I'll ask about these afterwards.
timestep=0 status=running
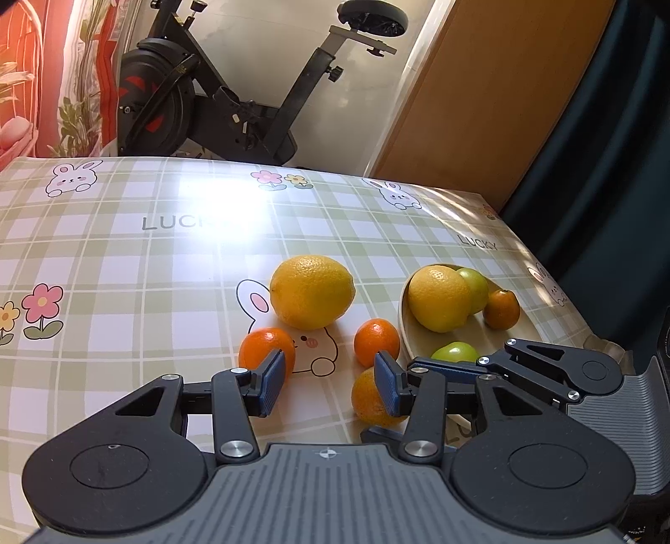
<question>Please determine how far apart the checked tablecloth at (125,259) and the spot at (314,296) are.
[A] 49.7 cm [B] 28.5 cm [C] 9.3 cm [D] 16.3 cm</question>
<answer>[D] 16.3 cm</answer>
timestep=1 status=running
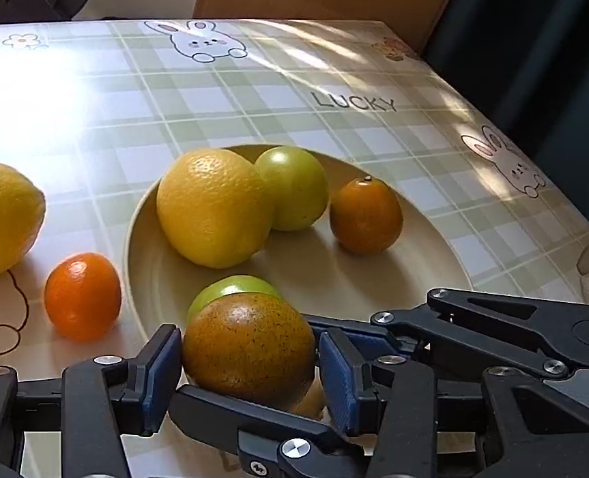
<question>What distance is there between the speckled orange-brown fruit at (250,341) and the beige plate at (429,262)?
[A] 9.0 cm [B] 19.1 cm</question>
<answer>[B] 19.1 cm</answer>
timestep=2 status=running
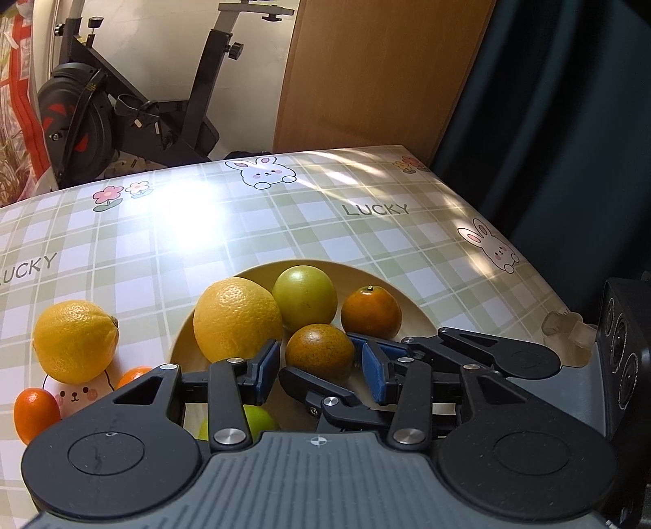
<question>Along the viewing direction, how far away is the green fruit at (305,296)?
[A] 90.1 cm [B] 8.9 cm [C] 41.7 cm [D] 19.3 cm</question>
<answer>[D] 19.3 cm</answer>
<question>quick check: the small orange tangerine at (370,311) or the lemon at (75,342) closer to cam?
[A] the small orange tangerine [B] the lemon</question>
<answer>[B] the lemon</answer>
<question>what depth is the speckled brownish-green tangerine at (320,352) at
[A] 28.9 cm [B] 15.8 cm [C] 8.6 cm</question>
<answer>[B] 15.8 cm</answer>
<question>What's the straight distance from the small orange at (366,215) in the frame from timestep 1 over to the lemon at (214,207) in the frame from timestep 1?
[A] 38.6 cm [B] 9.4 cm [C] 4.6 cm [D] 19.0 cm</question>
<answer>[B] 9.4 cm</answer>
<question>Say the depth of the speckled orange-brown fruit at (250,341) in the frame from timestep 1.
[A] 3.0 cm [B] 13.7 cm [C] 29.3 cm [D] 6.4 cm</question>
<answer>[B] 13.7 cm</answer>
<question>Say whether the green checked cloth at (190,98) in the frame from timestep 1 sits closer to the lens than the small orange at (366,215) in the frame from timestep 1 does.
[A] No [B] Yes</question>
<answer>[A] No</answer>
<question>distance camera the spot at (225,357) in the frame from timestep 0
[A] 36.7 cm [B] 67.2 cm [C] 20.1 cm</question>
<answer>[C] 20.1 cm</answer>
